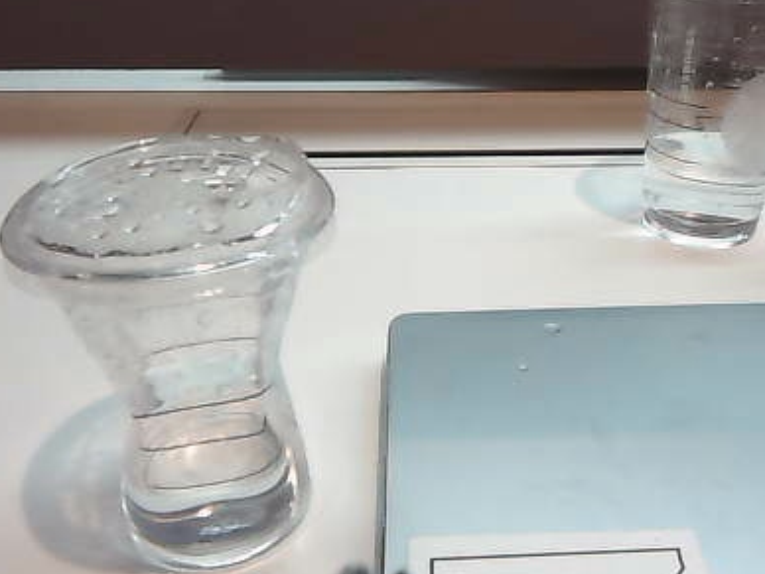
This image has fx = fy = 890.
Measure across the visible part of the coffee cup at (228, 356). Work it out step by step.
Real span ~ 14.0 cm
Opposite edges: (133, 144), (300, 517)
Apparent span = sqrt((300 - 133)**2 + (517 - 144)**2) = 409 px
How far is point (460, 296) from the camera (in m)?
0.45
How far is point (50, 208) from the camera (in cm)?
25.5
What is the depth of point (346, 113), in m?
0.68
